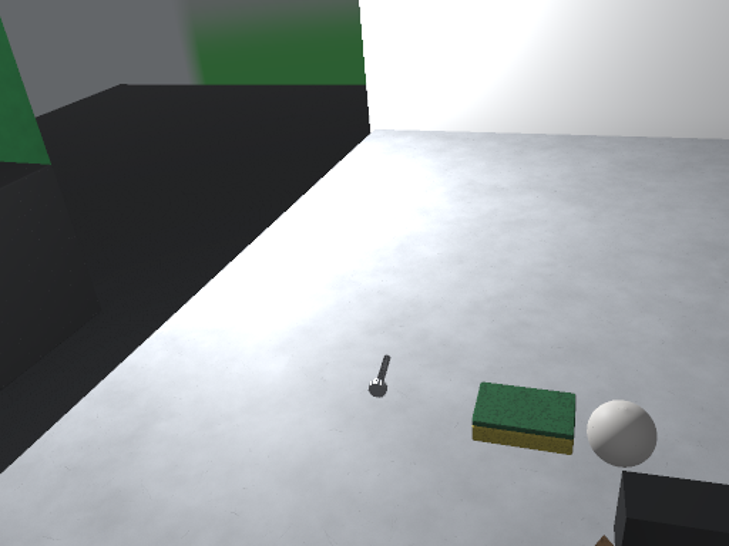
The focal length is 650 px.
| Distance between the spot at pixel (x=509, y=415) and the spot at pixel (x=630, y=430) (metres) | 0.106 |
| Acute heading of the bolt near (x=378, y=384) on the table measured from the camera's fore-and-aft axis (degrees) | 15 |
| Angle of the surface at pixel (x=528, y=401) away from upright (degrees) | 90 |
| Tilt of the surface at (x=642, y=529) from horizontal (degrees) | 90 |
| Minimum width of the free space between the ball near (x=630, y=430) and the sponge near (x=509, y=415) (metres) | 0.010 |
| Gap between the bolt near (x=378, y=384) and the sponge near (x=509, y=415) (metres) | 0.094 |
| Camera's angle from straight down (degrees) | 60 |
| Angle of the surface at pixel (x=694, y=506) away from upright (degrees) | 90 |
